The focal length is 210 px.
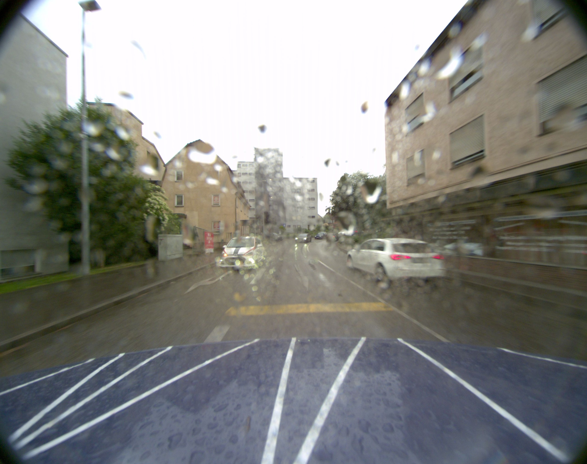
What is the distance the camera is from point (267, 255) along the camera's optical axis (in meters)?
15.9

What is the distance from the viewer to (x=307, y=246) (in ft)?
82.8

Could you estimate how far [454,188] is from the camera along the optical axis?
25.9ft

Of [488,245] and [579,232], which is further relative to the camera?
[488,245]

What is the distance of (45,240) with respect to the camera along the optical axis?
9.71 metres

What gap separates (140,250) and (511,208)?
17.1 meters

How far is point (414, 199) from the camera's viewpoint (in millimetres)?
10190

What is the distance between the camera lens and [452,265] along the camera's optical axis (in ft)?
16.2

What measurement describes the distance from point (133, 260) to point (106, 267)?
1197 millimetres

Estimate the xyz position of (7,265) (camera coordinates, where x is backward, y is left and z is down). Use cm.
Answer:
(-846, 1178, 127)

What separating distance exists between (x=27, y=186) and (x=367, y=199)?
3346 cm

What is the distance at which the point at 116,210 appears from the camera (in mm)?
9692

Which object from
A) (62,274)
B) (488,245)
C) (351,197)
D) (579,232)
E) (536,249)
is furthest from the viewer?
(351,197)

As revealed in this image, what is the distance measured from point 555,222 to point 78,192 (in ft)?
54.3

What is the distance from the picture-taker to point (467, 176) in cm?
759

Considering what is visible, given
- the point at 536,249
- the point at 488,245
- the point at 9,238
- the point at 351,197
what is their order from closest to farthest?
the point at 536,249, the point at 488,245, the point at 9,238, the point at 351,197

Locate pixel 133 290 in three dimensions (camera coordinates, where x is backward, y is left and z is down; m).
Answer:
(-6.14, 4.79, 1.67)

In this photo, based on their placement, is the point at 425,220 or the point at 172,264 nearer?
the point at 425,220

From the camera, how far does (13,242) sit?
27.9 ft

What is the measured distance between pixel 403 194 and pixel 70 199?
15364mm

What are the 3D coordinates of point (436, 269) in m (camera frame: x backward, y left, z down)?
(-4.94, -3.40, 0.84)

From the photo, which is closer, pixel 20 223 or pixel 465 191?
pixel 465 191

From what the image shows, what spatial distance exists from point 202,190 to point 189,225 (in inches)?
159
